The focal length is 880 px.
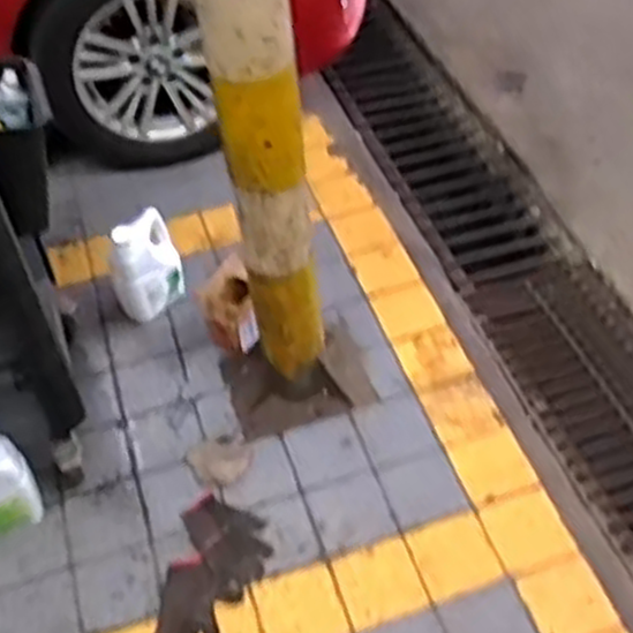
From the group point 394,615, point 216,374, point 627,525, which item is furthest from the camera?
point 216,374

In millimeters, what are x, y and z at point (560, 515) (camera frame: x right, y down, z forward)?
(474, 387, 1701)

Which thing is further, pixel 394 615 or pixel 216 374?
pixel 216 374

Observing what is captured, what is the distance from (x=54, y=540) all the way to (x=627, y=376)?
4.103 feet

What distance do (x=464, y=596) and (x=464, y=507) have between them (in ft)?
0.641

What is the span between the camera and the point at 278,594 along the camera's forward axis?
1.609 m

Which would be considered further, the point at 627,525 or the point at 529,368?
the point at 529,368

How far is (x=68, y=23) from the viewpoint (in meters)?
2.175

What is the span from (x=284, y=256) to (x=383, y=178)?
0.897m

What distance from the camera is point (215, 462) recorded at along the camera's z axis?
69.51 inches

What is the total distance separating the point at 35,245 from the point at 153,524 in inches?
24.55

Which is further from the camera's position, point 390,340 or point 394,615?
point 390,340

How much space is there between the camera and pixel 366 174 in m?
2.410

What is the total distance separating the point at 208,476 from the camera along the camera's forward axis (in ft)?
5.751

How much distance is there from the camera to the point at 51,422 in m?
1.656

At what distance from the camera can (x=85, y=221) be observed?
241.1cm

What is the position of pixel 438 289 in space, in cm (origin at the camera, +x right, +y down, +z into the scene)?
(29.5, -6.4, 211.8)

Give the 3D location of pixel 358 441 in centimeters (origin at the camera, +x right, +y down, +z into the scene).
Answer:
(8.6, 25.7, 182.2)

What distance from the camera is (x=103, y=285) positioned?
2126mm

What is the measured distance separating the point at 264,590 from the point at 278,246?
2.058 ft

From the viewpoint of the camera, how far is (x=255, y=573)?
1632 millimetres

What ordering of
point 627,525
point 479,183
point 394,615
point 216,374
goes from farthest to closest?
point 479,183
point 216,374
point 627,525
point 394,615

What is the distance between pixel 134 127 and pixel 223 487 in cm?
109.3
